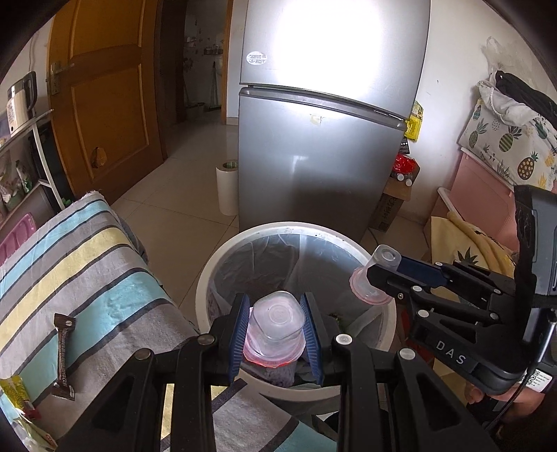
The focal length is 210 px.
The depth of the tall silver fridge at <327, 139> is 52 cm.
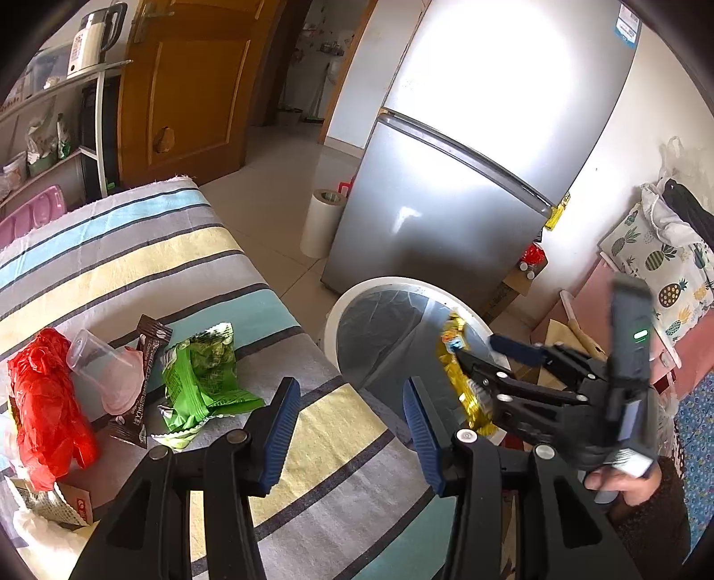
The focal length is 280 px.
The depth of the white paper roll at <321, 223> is 95 cm.
